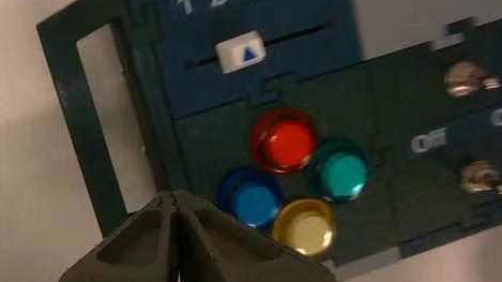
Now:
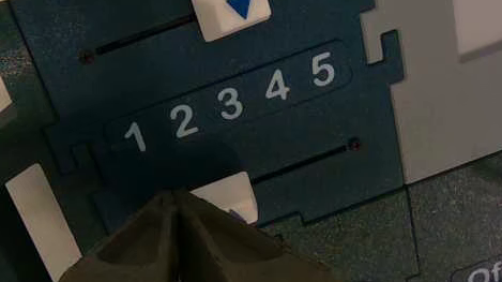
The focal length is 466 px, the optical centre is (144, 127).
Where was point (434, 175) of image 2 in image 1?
[383, 55]
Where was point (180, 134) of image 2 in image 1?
[214, 4]
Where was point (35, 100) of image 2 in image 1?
out of view
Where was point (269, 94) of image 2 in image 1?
out of view
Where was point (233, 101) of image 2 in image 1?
out of view
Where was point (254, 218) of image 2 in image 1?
[262, 64]
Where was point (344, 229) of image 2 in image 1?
[323, 89]
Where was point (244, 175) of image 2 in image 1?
[256, 34]
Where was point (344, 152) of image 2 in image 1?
[322, 30]
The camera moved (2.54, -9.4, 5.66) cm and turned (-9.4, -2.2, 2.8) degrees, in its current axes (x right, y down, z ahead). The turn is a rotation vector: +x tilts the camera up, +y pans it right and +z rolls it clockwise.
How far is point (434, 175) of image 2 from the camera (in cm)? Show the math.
In image 1: (383, 55)
Lens distortion: small
Without the rotation = (383, 55) rotated by (9.4, 2.2, -2.8) degrees = (411, -42)
Parallax in y = -42 − 175 = -217 px
Pixels from centre = -42 − 127 = -169 px
Depth = (focal length × move down − pixels from centre × move ahead) / parallax = (466 × (-9.4) − (-169) × 5.66) / (-217) = (-4380.4 − (-956.54)) / (-217) = -3423.86 / (-217) = 15.8 cm
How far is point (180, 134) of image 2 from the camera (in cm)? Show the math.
In image 1: (214, 4)
Lens distortion: small
Without the rotation = (214, 4) rotated by (9.4, 2.2, -2.8) degrees = (229, -87)
Parallax in y = -87 − 134 = -221 px
Pixels from centre = -87 − 127 = -214 px
Depth = (focal length × move down − pixels from centre × move ahead) / parallax = (466 × (-9.4) − (-214) × 5.66) / (-221) = (-4380.4 − (-1211.24)) / (-221) = -3169.16 / (-221) = 14.3 cm
